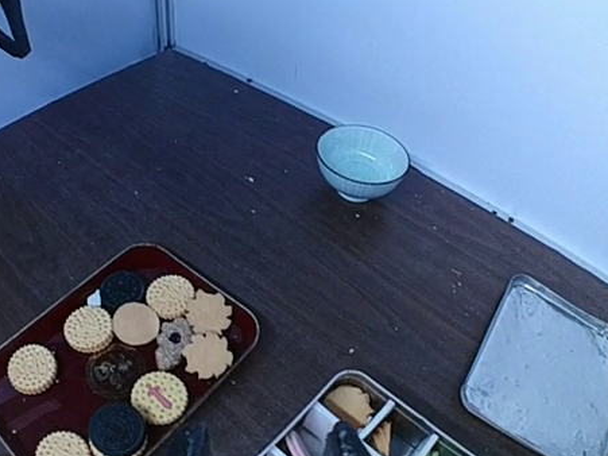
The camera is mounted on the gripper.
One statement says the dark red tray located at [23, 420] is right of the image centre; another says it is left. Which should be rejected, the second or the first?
The first.

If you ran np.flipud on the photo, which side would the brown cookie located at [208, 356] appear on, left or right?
Left.

